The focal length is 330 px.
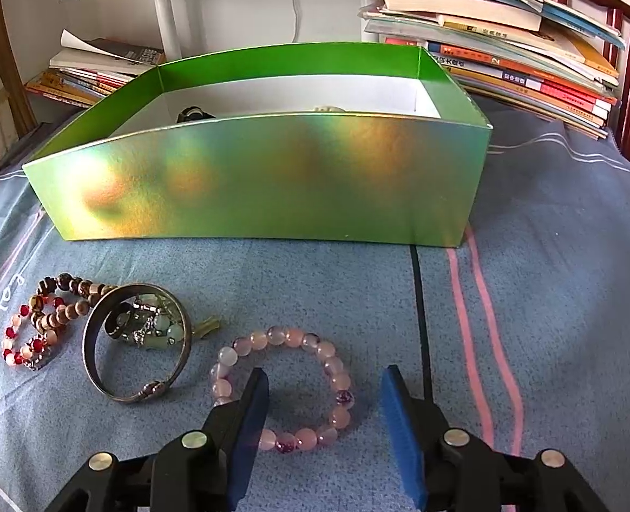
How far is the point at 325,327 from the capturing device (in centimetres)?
14.6

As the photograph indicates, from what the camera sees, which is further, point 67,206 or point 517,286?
point 67,206

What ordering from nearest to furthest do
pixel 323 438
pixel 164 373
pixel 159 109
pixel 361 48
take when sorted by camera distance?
pixel 323 438 < pixel 164 373 < pixel 361 48 < pixel 159 109

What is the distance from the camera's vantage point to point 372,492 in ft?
0.307

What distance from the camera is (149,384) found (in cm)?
12.6

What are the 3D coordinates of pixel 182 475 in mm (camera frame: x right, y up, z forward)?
(-30, -48, 58)

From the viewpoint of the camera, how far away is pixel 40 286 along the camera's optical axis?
160 mm

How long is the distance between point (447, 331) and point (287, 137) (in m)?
0.111

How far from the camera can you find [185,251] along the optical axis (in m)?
0.188

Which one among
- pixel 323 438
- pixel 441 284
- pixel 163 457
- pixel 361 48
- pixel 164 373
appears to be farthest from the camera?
pixel 361 48

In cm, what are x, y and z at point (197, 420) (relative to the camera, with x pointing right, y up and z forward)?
(-4.9, -6.6, 11.8)

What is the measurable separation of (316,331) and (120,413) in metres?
0.100

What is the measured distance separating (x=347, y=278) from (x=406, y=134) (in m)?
0.075

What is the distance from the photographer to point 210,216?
177mm

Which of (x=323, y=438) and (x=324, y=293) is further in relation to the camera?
(x=324, y=293)

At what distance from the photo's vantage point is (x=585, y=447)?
8.9cm

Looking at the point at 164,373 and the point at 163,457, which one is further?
the point at 164,373

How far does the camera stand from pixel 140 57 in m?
0.476

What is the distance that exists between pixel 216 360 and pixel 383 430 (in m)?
0.077

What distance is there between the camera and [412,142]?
132mm

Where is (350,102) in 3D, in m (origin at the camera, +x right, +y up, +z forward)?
(0.035, 0.155, 0.309)

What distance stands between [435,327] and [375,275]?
4.0 centimetres

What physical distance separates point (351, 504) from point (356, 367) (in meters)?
0.057
